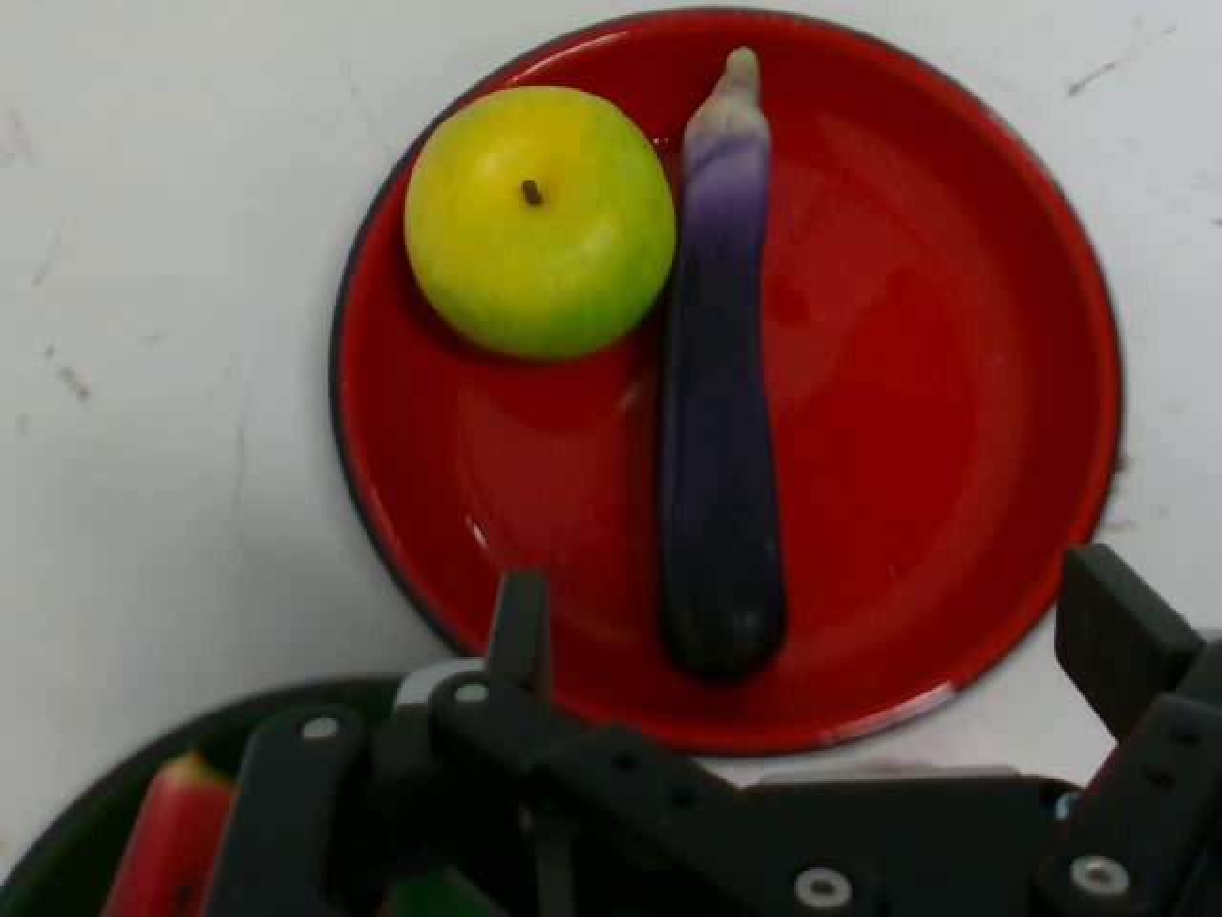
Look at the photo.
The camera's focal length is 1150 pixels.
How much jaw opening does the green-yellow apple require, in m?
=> 0.078 m
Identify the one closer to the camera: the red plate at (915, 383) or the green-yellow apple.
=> the green-yellow apple
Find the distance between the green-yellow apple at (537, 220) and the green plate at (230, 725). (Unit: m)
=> 0.159 m
